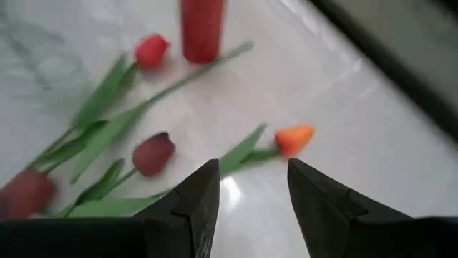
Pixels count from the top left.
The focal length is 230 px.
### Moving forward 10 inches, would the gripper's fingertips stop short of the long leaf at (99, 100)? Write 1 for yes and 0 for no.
0

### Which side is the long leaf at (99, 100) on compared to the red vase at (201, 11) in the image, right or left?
left

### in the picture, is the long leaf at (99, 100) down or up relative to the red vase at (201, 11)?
down

